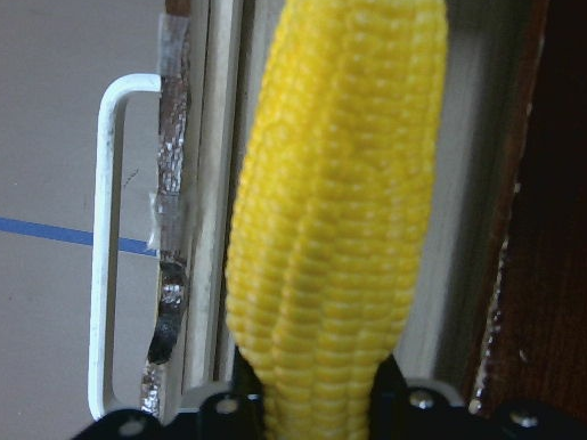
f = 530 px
(1) Robot, is the corn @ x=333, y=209 under 1.1 in from your finger tips? (yes/no)
Solution: No
